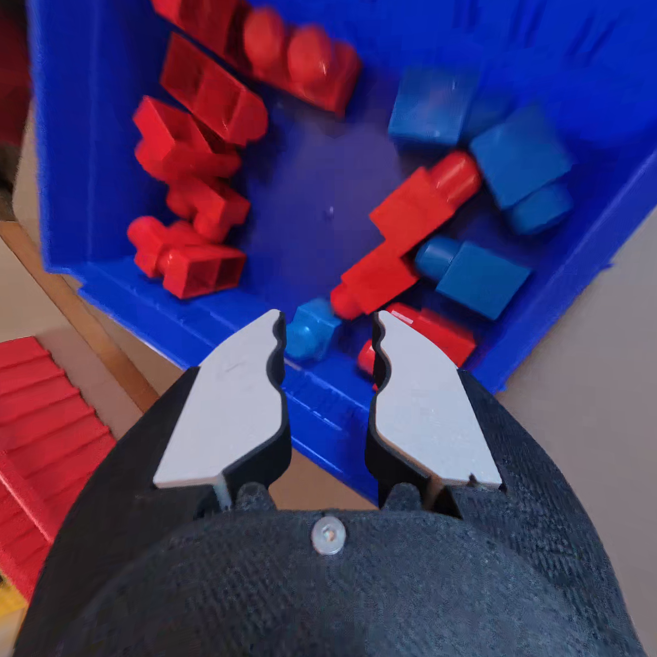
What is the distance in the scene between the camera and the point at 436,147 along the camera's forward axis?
16.3 centimetres

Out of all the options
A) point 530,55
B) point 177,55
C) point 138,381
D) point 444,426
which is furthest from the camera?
point 138,381

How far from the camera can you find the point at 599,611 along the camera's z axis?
4.4 centimetres

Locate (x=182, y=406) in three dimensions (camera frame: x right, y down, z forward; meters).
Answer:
(-0.039, 0.021, 0.079)

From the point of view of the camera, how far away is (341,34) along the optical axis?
17.1 cm

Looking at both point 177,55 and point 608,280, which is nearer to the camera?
point 608,280

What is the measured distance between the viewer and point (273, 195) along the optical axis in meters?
0.23

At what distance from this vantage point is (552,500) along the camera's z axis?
0.190ft

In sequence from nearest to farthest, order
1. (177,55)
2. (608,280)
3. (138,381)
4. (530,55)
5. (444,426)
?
(444,426) → (530,55) → (608,280) → (177,55) → (138,381)

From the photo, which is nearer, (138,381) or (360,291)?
(360,291)

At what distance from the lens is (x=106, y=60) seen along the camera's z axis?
0.18m

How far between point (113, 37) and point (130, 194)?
0.283ft

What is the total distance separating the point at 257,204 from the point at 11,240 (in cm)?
34.8

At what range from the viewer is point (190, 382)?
8.7 cm

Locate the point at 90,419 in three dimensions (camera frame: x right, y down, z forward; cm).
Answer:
(-30.8, 11.9, 37.9)

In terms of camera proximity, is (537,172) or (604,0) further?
(537,172)

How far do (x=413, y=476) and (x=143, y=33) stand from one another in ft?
0.91

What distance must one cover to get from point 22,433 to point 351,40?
0.48 meters

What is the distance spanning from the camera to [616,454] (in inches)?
7.46

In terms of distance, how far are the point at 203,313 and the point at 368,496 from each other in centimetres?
16.6

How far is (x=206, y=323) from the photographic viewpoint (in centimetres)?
21.0

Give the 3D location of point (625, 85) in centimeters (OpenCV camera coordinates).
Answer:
(11.5, -9.3, 11.5)

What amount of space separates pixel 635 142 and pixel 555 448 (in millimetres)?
183
